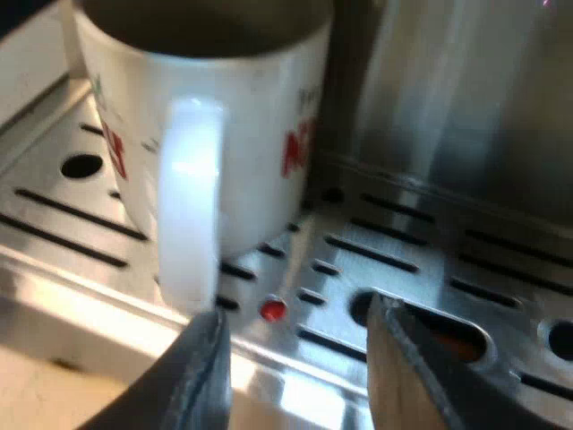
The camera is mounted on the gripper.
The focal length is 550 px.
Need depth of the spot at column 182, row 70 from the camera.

~0.167m.

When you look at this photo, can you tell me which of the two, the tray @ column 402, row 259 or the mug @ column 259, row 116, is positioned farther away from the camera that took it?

The tray.

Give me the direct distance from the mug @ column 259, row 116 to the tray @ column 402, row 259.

~0.099m.

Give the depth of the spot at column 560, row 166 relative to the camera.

~0.250m.

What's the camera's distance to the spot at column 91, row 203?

~0.247m.

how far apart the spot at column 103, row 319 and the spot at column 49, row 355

~0.031m.

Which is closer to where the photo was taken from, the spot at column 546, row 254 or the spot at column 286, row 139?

The spot at column 286, row 139.

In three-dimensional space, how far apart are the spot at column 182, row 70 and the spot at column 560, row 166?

~0.176m.

